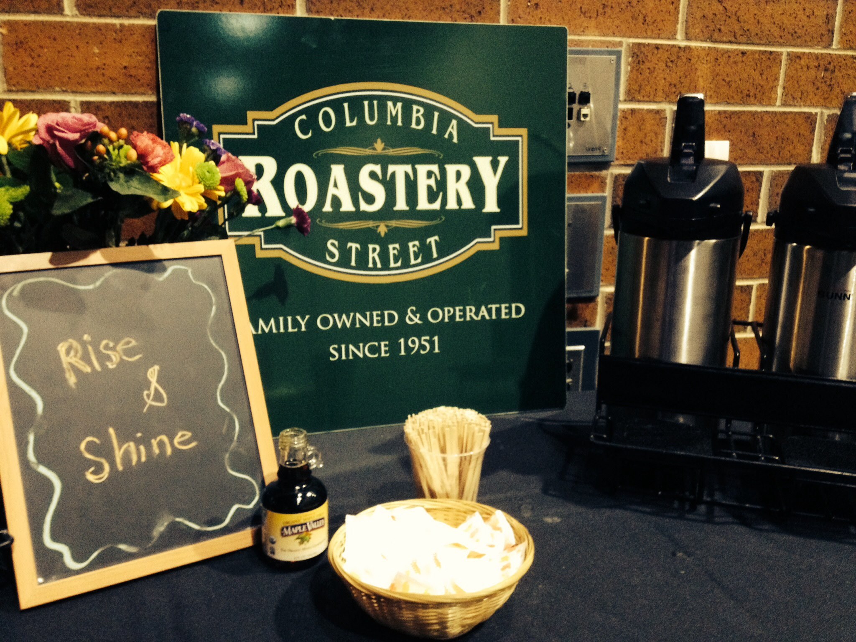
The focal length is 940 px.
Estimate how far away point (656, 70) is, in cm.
146.0
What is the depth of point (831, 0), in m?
1.498
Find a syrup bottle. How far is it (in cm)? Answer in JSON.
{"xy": [295, 507], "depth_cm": 102.4}
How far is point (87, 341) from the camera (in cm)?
102.1
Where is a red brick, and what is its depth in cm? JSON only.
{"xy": [703, 74], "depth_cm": 148.2}
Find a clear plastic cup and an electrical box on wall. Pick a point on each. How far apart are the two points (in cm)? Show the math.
Clear plastic cup: pixel (447, 472), depth ≈ 110.4 cm
Electrical box on wall: pixel (592, 103), depth ≈ 143.1 cm
Gap across the image ≈ 56.0 cm
Depth gap = 143.1 − 110.4 = 32.7 cm
Straight-line distance = √(gap across the image² + depth gap²) = √(56.0² + 32.7²) = 64.8 cm
